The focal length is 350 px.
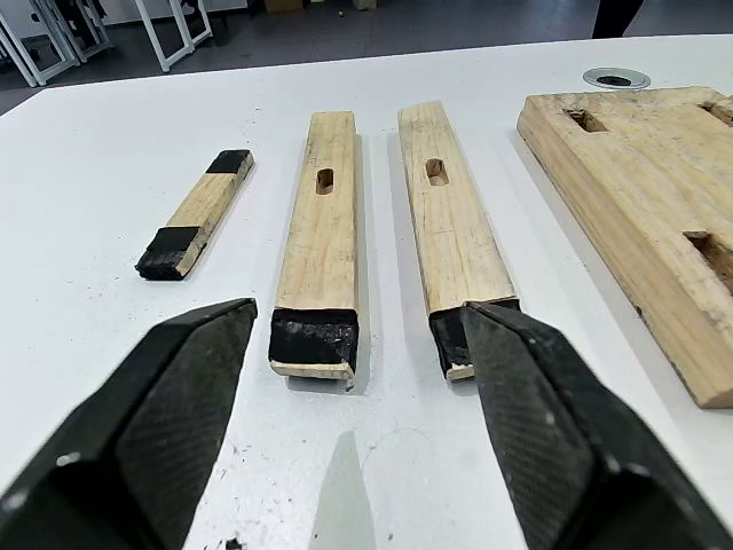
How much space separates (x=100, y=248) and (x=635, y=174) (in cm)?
31.2

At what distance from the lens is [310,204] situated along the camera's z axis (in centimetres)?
19.7

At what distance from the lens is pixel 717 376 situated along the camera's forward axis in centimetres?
11.8

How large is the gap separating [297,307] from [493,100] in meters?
0.29

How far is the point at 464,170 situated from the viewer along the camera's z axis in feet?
0.69

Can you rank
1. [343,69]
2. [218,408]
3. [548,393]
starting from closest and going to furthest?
[548,393], [218,408], [343,69]

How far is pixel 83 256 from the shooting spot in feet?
0.70

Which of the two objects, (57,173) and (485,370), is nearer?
(485,370)

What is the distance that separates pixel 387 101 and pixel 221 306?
0.32 metres

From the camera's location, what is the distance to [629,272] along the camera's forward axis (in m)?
0.16

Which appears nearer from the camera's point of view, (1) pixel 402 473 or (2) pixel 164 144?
(1) pixel 402 473

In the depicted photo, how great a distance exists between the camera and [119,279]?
0.643 feet

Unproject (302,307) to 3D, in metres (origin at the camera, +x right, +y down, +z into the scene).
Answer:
(-0.027, 0.005, 0.145)

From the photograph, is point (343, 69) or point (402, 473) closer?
point (402, 473)

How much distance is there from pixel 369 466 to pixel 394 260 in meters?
0.11

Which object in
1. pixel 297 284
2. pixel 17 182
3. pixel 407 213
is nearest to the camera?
pixel 297 284

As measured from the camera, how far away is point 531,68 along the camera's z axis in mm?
368

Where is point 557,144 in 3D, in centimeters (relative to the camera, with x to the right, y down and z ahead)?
(12.2, -9.7, 22.4)

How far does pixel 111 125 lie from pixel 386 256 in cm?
34.7

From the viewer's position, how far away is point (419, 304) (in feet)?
0.55

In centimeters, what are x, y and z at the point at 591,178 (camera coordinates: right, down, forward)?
(12.2, -6.3, 18.9)

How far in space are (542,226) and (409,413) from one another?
0.453ft

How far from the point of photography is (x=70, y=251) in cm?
21.7
